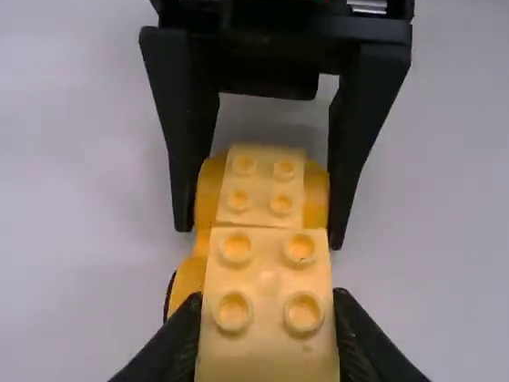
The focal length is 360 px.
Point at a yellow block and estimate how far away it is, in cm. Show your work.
Position in the image: (266, 339)
Endpoints: (202, 311), (332, 311)
Span in pixels = 332 − 202 = 130 px
Physical span ≈ 3.1 cm
Depth = focal length × physical span ÷ span in pixels = 360 × 3.1 ÷ 130 = 8.6 cm
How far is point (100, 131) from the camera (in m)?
0.200
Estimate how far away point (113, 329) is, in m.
0.143
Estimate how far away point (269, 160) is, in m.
0.141
